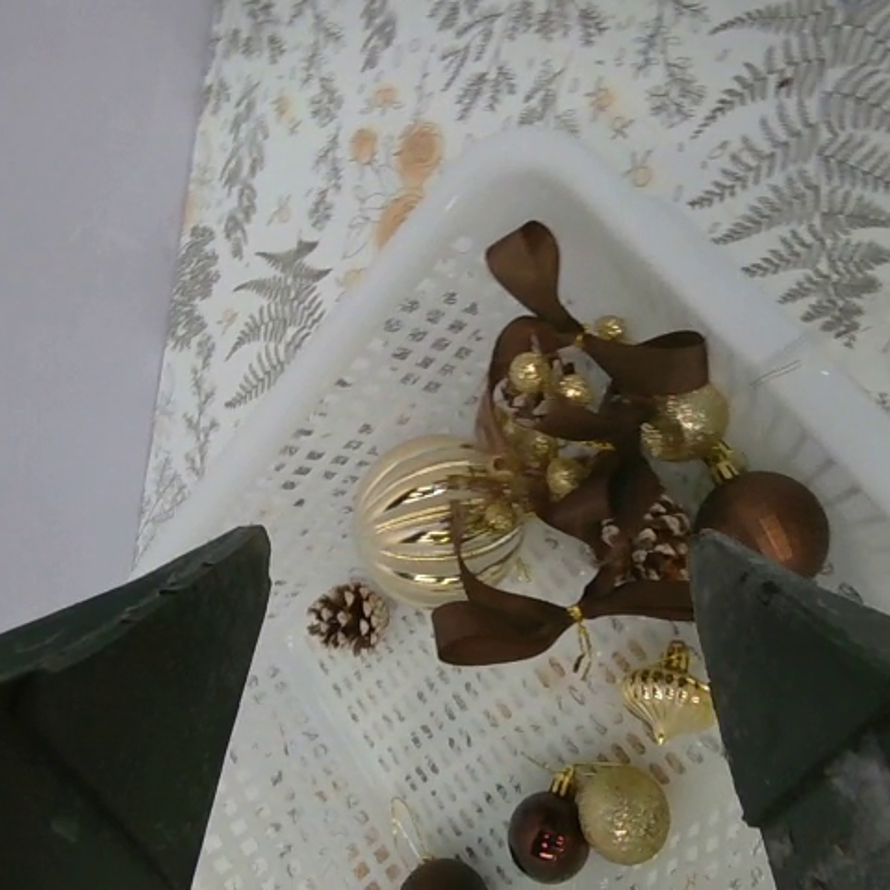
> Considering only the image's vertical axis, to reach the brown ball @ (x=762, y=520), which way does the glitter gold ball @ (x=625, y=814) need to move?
Up
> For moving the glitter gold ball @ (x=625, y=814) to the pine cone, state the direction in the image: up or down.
Up
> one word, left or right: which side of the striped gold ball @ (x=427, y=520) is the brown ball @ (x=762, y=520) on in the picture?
Right
